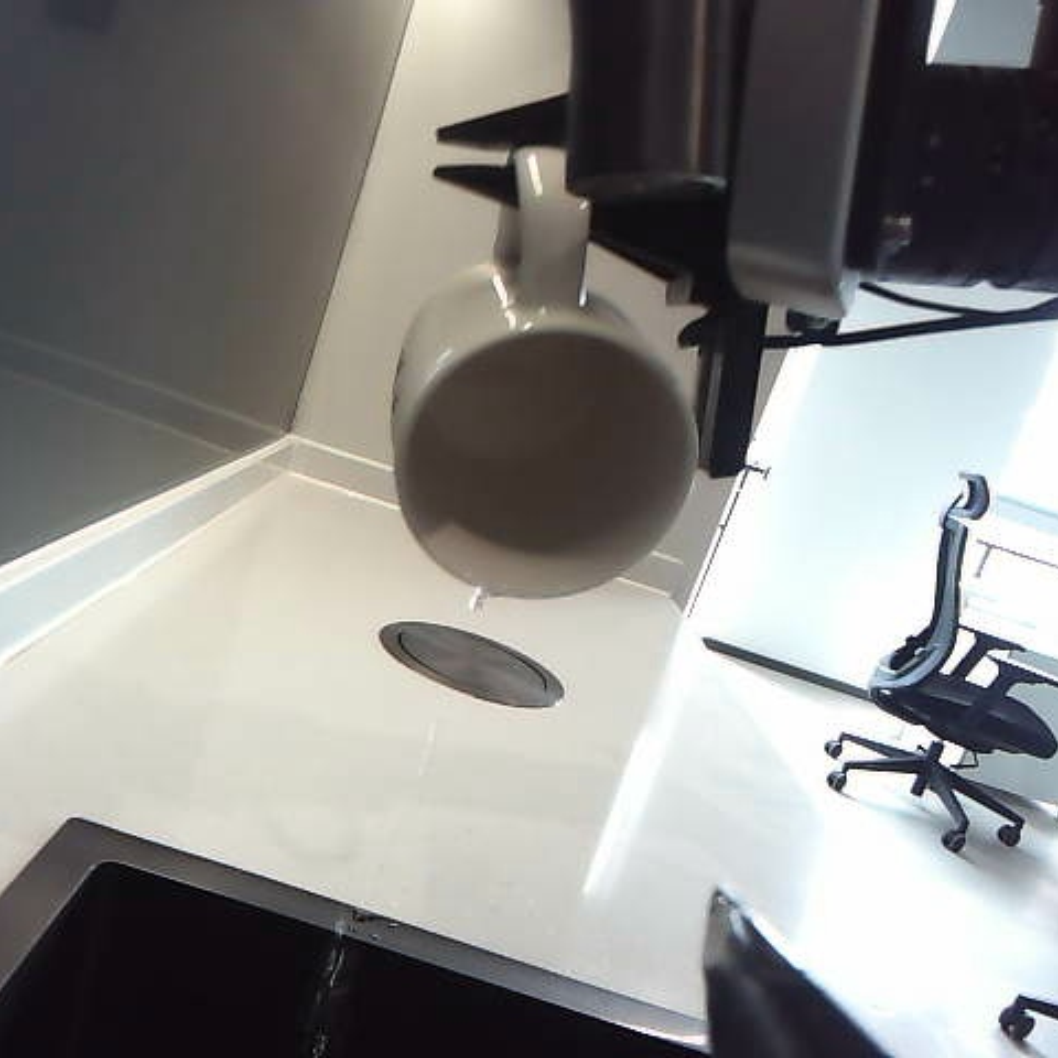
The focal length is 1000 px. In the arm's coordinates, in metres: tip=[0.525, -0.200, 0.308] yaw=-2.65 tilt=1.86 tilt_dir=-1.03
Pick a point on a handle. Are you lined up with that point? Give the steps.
Handle: at (545, 206)
Where the gripper would land if lowered vertically: below the picture
Offset right in the picture ≈ 0.025 m
Offset up in the picture ≈ 0.206 m
Picture right, in the arm's axes = (cos(yaw), sin(yaw)) = (cos(-2.65), sin(-2.65)) = (-0.882, -0.472)
Picture up, in the arm's axes = (-sin(yaw), cos(yaw)) = (0.472, -0.882)
Move = offset right · picture right + offset up · picture up = 0.025 · (-0.882, -0.472) + 0.206 · (0.472, -0.882) = (0.075, -0.193) m
Target = tip + move = (0.525, -0.200) + (0.075, -0.193) = (0.600, -0.393) m
Length of the move = √(0.075² + (-0.193)²) = 0.207 m
Lined up (within 0.02 m)? 0.207 ≥ 0.02, so no
